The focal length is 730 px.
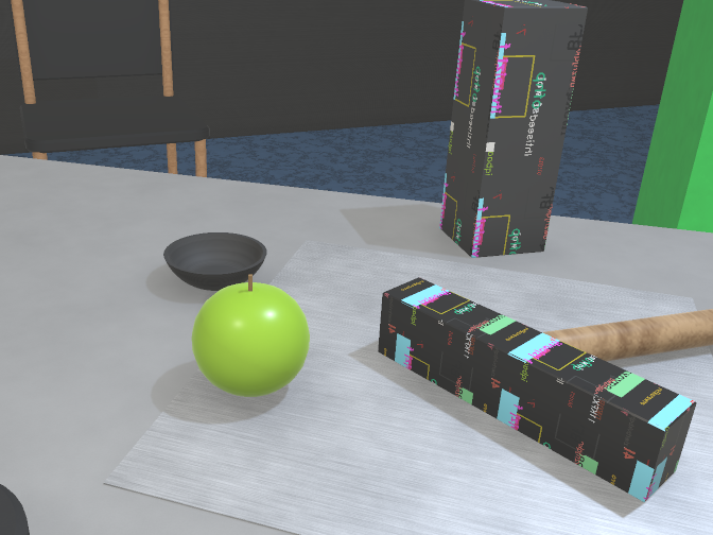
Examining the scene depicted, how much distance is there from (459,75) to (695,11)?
1.840m

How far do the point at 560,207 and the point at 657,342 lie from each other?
2.341 metres

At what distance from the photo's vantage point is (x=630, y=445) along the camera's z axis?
0.379 meters

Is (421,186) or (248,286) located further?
(421,186)

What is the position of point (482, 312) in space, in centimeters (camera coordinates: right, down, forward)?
(7.8, 2.8, 46.1)

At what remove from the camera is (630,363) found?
50.6cm

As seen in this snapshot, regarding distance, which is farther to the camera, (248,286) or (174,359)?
(174,359)

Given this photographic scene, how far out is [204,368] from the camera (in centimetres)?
42.2

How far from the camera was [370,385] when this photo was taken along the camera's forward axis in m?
0.463

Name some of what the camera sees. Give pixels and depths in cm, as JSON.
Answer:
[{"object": "bowl", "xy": [214, 259], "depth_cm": 60.5}, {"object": "box", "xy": [509, 122], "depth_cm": 60.5}]

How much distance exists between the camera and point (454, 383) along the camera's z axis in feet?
1.494

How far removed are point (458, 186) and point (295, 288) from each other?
0.608ft

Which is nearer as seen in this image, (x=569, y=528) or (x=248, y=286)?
(x=569, y=528)

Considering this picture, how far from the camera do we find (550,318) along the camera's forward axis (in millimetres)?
556

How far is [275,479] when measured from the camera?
0.380 m

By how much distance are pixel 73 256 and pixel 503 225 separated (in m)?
0.371

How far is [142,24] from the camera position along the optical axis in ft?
6.573

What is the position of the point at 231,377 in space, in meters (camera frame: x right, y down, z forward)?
(-0.071, 0.062, 0.413)
